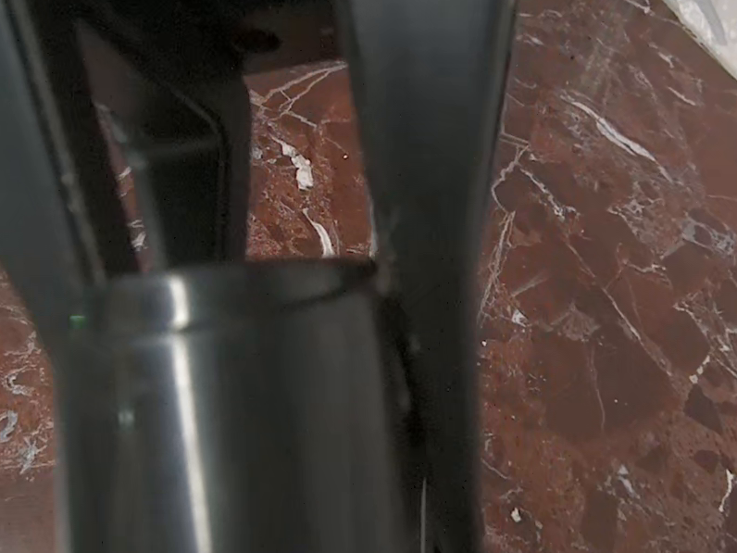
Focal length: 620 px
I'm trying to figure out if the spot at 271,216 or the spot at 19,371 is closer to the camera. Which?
spot at 19,371

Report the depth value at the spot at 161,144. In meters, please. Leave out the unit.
0.102

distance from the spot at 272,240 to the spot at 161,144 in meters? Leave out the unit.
0.322

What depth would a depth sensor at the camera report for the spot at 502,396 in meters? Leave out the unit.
0.372

